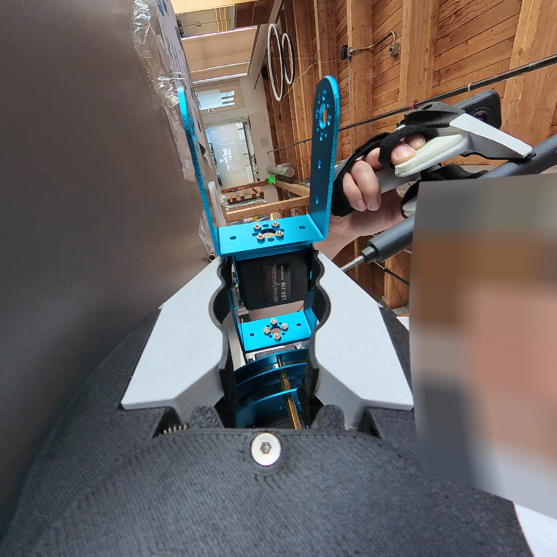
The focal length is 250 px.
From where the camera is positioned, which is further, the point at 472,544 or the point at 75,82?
the point at 75,82

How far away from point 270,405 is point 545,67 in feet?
8.938

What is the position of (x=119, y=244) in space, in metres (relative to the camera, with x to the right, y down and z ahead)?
(-0.075, -0.016, 0.115)

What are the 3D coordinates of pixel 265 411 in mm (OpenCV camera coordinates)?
(-9, 85, 158)

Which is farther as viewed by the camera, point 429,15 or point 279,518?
point 429,15

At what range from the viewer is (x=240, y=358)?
0.354m

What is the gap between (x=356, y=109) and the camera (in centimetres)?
372.2

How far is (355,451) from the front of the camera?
0.050 metres

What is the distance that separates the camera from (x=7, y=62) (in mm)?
73

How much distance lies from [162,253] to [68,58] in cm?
10.2

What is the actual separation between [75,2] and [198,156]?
0.113 m

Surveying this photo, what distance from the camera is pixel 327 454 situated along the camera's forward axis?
0.050m

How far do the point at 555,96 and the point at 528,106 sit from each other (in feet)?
0.604

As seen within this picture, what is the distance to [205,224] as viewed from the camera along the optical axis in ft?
1.259

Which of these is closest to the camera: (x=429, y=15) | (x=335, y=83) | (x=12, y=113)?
(x=12, y=113)

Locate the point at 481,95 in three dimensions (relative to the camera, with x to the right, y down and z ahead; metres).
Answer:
(0.204, -0.184, 0.251)

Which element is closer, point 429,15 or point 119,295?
point 119,295

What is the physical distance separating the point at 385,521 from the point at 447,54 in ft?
11.990

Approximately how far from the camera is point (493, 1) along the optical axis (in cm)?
197.0

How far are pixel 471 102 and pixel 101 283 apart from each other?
0.356 metres

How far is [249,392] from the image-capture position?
179 millimetres

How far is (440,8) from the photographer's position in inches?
94.01

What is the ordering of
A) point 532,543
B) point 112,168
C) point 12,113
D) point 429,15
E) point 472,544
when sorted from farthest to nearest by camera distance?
point 429,15 → point 532,543 → point 112,168 → point 12,113 → point 472,544
